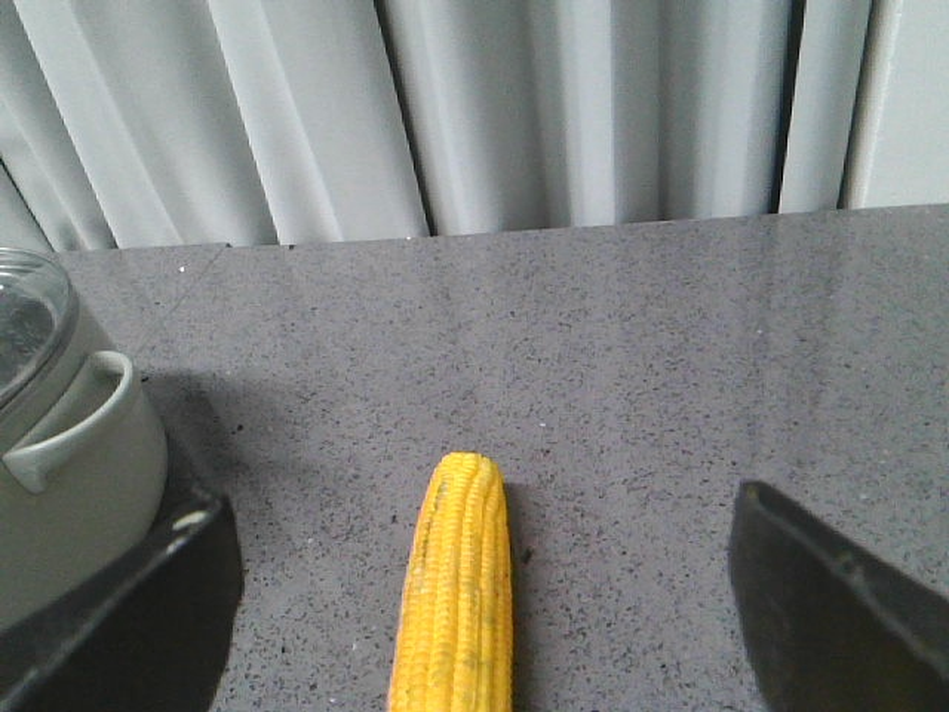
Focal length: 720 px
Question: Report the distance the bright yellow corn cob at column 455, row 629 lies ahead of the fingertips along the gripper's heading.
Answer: roughly 5.4 in

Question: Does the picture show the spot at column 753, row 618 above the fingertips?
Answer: no

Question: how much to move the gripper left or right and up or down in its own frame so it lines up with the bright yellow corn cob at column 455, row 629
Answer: left by 0.3 in, down by 5.7 in

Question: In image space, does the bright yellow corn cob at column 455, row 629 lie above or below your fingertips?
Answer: below

